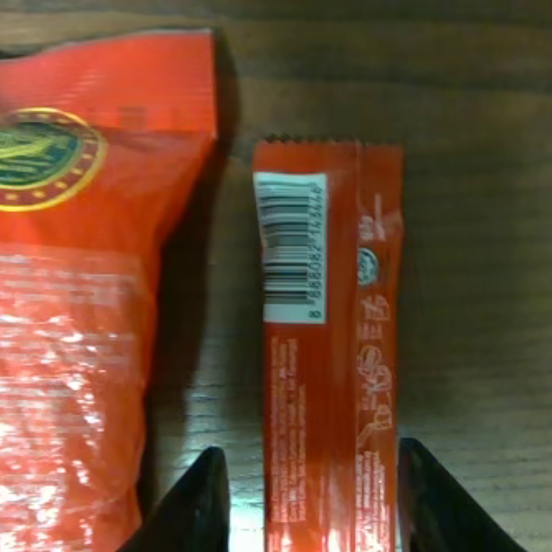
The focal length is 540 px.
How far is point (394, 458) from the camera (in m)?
0.115
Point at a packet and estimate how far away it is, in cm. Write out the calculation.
Position in the image: (326, 182)
Opposite edges: (265, 368), (394, 368)
Span in pixels = 394 - 265 = 129 px
Real span: about 2.7 cm
Depth = focal length * real span / span in pixels = 540 * 2.7 / 129 = 11.3 cm
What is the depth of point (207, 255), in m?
0.125
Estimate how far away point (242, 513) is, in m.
0.125
